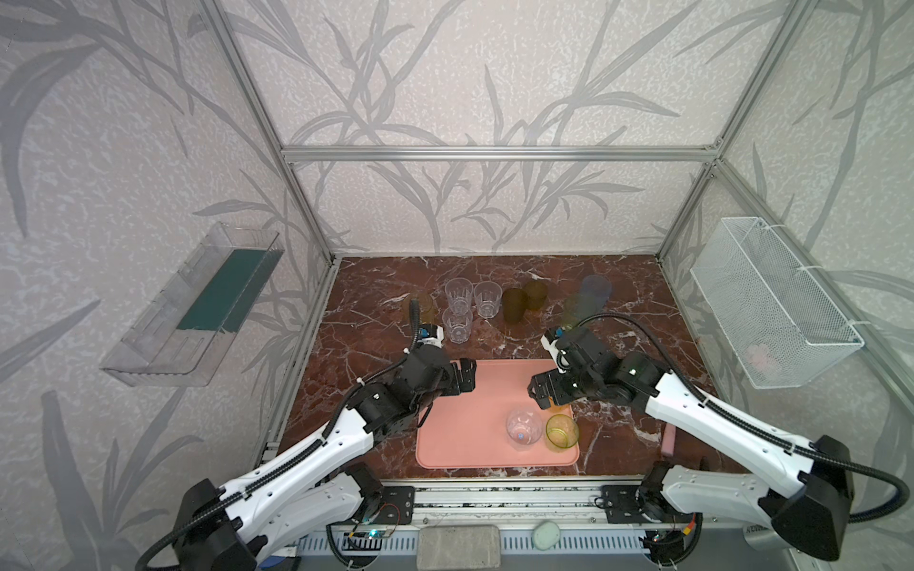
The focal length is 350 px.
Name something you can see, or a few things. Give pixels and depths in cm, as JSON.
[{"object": "green short glass", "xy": [562, 431], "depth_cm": 84.4}, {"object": "pale green oval pad", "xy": [546, 535], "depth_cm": 69.8}, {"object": "blue frosted plastic cup", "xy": [595, 291], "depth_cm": 100.7}, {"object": "grey foam block", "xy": [440, 547], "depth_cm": 67.9}]
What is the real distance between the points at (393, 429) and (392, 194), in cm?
76.6
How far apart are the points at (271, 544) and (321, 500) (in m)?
0.096
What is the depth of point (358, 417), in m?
0.520
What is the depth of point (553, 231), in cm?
122.0
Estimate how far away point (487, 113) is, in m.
0.912
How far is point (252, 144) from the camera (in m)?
0.878
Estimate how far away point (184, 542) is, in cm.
41.9
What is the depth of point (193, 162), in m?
0.702
